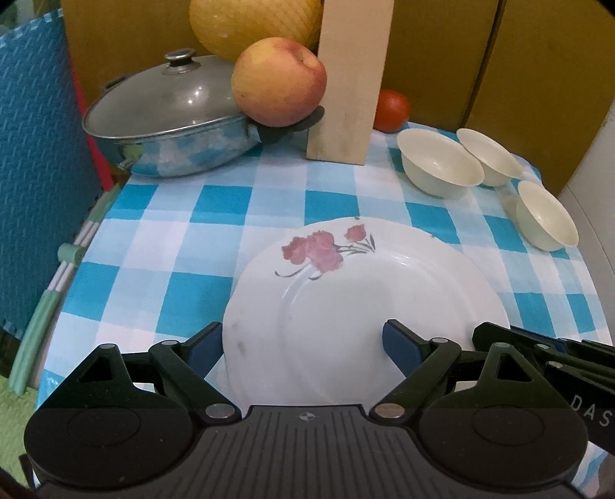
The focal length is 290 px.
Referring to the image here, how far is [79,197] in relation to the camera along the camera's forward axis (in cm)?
57.8

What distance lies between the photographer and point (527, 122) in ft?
1.24

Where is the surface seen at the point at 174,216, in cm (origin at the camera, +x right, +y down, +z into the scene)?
(-13.0, -4.3, 26.5)

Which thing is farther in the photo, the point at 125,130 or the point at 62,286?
the point at 62,286

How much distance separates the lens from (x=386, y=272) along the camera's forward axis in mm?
181

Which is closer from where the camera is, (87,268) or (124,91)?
(87,268)

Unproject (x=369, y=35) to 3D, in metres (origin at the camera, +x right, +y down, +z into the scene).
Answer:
(0.066, -0.232, 0.224)

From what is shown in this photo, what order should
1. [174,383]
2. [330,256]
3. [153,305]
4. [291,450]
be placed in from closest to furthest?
1. [291,450]
2. [174,383]
3. [330,256]
4. [153,305]

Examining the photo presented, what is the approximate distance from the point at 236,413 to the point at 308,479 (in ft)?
0.09

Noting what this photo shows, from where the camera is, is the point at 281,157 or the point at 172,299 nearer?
the point at 172,299

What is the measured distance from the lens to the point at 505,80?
0.33 m

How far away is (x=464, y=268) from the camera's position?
17.4cm

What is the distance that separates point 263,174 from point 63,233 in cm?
60.8

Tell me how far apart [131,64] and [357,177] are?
0.45 metres

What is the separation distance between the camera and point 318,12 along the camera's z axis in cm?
22.1

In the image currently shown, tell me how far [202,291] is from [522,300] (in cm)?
31.6

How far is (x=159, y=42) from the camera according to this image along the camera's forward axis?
327 millimetres

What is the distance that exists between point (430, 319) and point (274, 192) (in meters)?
0.20

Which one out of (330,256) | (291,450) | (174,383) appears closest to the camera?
(291,450)

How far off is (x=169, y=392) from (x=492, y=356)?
0.347ft

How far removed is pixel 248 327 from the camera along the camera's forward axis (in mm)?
146

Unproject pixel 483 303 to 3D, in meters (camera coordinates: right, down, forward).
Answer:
(0.115, 0.028, 0.159)

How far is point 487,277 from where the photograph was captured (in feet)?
0.83
